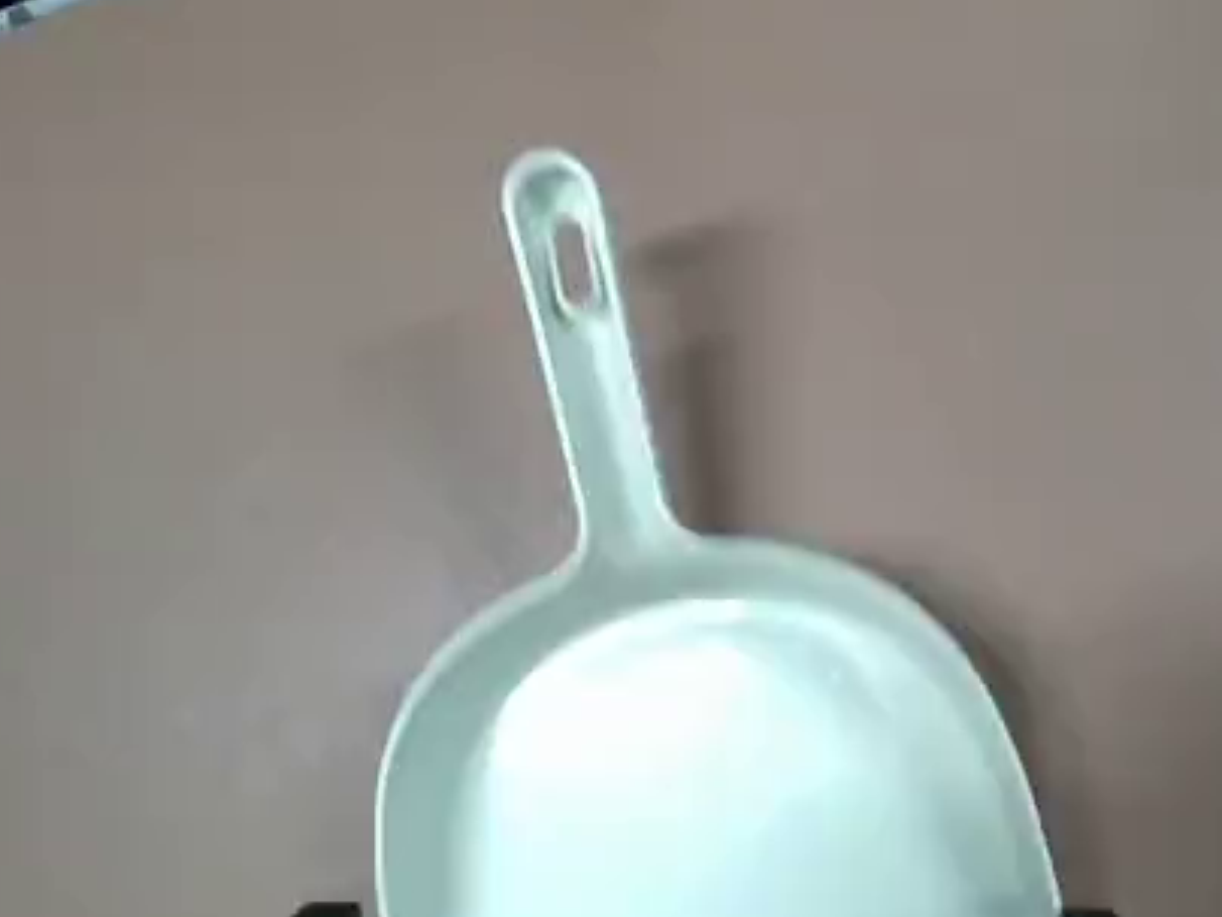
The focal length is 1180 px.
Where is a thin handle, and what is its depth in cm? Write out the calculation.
Position in the image: (548, 195)
Endpoints: (544, 149), (629, 552)
Apparent span = sqrt((629 - 544)**2 + (552 - 149)**2) = 412 px
True span ~ 13.1 cm
Depth = focal length * true span / apparent span = 1180 * 13.1 / 412 = 37.5 cm
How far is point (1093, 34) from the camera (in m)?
0.45
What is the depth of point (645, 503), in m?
0.39
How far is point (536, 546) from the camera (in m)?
0.45
